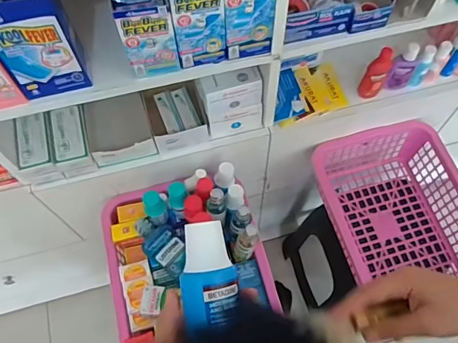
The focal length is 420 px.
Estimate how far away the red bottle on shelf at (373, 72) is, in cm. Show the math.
Edges: (388, 45), (364, 99)
Actual span ≈ 12.1 cm
Apparent span = sqrt((388 - 364)^2 + (99 - 45)^2) = 59 px
Distance from the camera = focal length * actual span / apparent span = 420 * 12.1 / 59 = 86.1 cm
